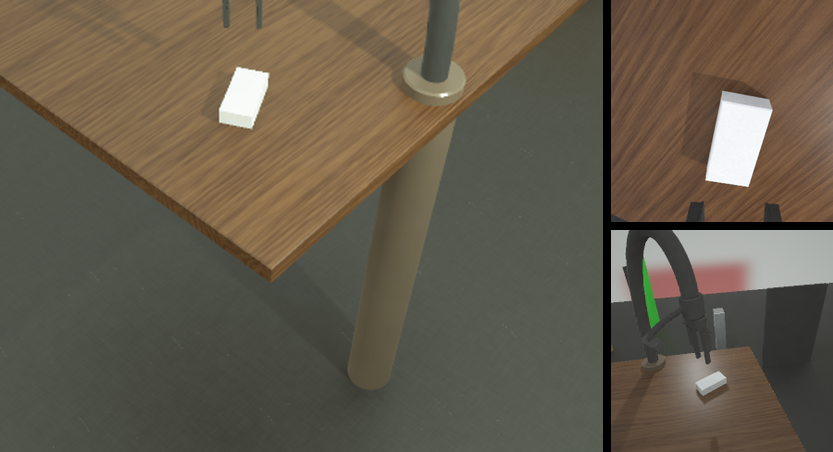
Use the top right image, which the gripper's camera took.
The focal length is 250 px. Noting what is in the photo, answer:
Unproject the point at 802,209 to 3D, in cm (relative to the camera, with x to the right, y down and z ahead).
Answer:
(9.9, 12.2, 30.5)

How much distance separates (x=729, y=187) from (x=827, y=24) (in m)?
0.199

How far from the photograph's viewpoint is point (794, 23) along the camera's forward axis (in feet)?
0.676

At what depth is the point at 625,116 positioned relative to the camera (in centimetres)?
25.0

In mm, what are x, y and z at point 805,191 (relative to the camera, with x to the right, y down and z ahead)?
(98, 95, 291)

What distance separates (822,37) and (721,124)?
0.115 meters

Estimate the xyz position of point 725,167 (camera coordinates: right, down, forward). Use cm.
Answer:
(0.3, 5.6, 24.6)

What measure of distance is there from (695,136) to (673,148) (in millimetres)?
28

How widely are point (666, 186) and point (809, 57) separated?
20.8 centimetres

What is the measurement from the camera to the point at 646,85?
235 millimetres

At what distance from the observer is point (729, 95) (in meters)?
0.228

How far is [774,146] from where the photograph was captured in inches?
10.35

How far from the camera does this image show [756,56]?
0.220 metres

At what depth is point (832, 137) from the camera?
0.840 ft

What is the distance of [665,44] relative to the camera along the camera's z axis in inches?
8.55

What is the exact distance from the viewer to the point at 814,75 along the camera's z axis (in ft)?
0.743
